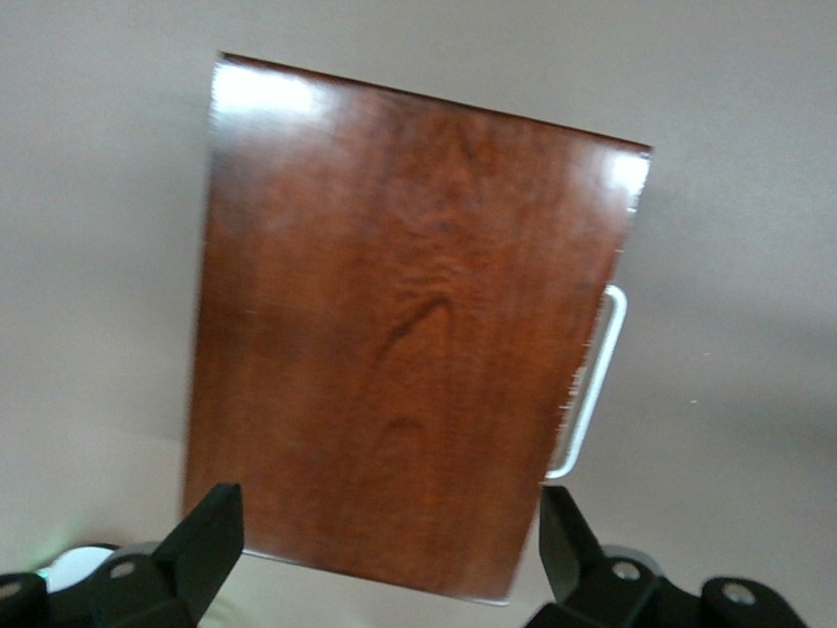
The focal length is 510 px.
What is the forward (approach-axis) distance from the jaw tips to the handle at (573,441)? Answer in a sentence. The approach-axis offset between the TCP and the handle at (573,441) is 39.7 cm.
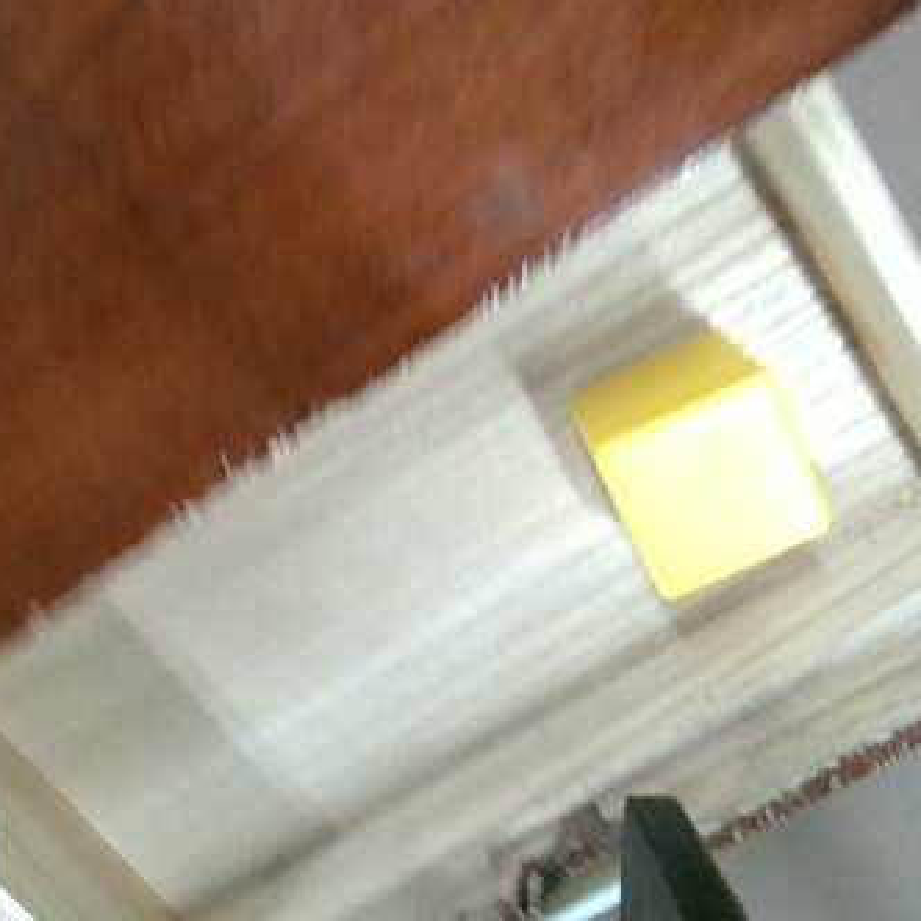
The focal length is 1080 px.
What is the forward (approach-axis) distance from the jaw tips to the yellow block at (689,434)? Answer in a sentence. The approach-axis offset between the TCP and the yellow block at (689,434) is 11.8 cm.
